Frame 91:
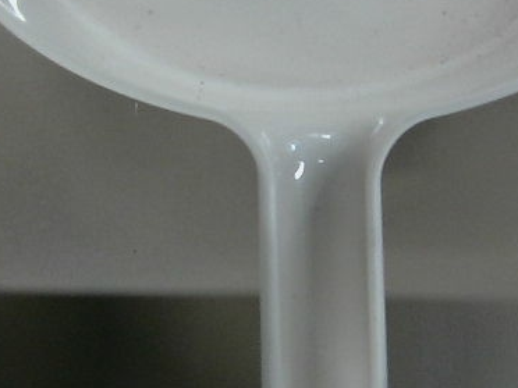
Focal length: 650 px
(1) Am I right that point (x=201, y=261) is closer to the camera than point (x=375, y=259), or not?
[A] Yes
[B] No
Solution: [B] No
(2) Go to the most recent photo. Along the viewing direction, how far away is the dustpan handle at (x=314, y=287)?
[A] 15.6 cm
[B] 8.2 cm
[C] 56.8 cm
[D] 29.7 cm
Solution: [A] 15.6 cm
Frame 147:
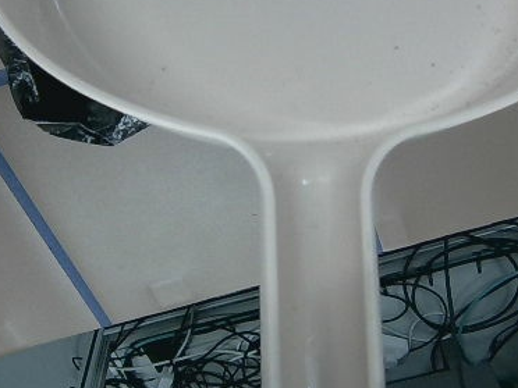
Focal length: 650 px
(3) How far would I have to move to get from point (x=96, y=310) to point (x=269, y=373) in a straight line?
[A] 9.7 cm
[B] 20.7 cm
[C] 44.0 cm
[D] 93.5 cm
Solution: [C] 44.0 cm
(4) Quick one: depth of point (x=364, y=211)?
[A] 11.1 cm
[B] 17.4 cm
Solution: [B] 17.4 cm
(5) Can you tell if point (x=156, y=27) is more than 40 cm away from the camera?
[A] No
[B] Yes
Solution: [A] No
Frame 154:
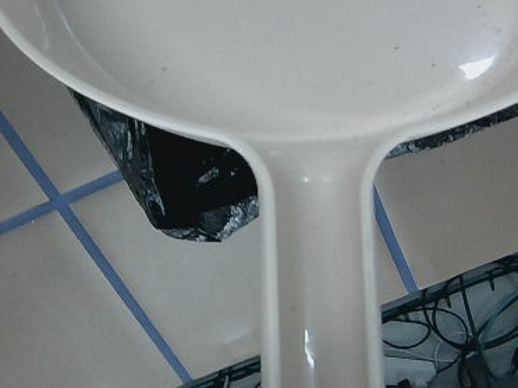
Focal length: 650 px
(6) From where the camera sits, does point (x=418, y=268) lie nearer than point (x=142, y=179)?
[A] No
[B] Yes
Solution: [A] No
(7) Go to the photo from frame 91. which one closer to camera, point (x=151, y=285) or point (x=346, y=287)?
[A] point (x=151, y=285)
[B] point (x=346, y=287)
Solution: [B] point (x=346, y=287)
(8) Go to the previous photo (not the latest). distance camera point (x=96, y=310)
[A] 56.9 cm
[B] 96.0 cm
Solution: [A] 56.9 cm
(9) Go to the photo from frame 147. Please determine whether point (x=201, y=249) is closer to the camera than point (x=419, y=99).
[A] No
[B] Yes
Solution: [A] No
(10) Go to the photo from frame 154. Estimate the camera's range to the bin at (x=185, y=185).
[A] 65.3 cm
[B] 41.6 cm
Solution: [B] 41.6 cm
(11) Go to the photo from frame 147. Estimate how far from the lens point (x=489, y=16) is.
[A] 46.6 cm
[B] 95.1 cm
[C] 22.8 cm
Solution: [C] 22.8 cm
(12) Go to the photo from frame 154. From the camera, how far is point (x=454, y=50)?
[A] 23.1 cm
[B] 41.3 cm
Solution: [A] 23.1 cm
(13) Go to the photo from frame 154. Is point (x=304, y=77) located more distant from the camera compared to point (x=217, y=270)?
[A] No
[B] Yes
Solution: [A] No
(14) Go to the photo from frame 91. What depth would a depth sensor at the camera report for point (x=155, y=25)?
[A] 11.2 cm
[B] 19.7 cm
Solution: [B] 19.7 cm
